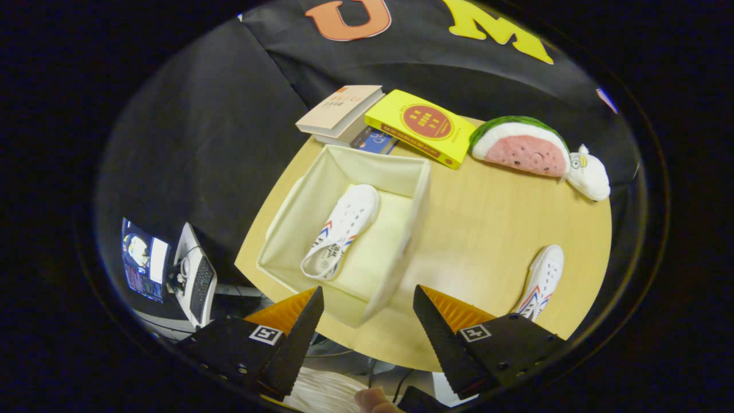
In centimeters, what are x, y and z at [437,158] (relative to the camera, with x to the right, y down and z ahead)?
(15.6, -14.6, 41.1)

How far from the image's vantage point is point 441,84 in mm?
439

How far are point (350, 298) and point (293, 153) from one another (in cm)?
84.2

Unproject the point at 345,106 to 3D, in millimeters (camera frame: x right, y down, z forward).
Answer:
(-75, -333, 432)

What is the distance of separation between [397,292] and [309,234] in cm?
21.9

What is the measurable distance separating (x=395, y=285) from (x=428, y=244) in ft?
0.38

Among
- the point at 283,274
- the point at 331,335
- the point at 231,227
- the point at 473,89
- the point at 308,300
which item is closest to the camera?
the point at 308,300

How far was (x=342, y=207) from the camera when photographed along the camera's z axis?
15.41 inches

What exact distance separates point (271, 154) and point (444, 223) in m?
0.83

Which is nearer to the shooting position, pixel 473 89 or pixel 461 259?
pixel 461 259

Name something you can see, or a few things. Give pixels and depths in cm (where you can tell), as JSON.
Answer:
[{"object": "small white plush", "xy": [591, 175]}, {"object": "open cream fabric storage box", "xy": [297, 206], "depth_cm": 30.2}, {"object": "round wooden table", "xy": [481, 230], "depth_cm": 33.8}, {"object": "watermelon-slice plush", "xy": [522, 145], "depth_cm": 28.8}, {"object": "yellow book", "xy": [427, 128], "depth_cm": 39.2}]

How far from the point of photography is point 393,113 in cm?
39.7

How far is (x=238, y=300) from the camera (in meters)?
0.73

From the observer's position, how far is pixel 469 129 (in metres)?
0.40

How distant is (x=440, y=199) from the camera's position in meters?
0.39

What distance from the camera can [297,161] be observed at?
58.0cm

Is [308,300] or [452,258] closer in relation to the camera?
[308,300]

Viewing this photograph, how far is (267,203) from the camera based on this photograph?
0.52m
